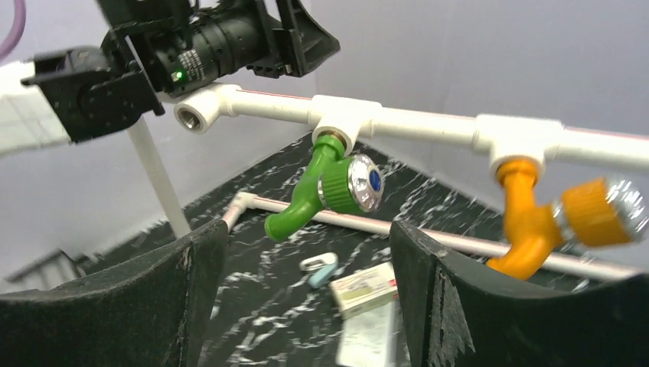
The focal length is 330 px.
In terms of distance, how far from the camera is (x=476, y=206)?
28.83 inches

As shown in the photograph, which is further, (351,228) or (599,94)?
(351,228)

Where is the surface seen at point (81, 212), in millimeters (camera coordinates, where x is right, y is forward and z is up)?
(-497, 669, -53)

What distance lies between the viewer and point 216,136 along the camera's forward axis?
81.5 cm

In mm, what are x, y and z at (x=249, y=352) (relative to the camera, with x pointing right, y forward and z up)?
(-119, 520, -262)

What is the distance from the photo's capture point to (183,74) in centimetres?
30.2

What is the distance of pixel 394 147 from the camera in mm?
864

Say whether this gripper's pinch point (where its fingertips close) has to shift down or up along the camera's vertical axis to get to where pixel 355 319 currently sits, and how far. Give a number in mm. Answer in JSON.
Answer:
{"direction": "down", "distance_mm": 203}

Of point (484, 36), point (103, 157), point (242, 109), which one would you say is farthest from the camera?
point (103, 157)

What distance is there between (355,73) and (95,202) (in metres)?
0.661

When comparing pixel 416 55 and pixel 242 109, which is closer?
pixel 242 109

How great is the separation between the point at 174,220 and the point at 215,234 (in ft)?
1.462

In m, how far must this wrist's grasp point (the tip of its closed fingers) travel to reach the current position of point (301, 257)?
0.516

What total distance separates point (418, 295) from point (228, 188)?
74.9 centimetres

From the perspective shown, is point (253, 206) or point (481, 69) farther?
point (253, 206)

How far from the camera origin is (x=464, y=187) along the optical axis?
30.26 inches

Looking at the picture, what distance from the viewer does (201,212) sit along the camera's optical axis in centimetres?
75.3

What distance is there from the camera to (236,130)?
33.46 inches

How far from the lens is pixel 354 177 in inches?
8.33

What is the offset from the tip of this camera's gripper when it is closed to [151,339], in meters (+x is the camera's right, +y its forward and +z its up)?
(-0.036, -0.067, -0.021)

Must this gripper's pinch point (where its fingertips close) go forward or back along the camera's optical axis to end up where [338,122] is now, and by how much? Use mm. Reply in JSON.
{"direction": "forward", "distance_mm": 135}

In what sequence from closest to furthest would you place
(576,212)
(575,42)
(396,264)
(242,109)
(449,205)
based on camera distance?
1. (396,264)
2. (576,212)
3. (242,109)
4. (575,42)
5. (449,205)

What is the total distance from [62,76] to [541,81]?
653 mm

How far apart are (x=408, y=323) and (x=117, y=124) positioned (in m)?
0.286

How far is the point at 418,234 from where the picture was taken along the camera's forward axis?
0.120 meters

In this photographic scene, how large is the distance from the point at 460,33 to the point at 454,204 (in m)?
0.352

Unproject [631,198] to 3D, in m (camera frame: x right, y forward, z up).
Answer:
(0.164, 0.176, -0.006)
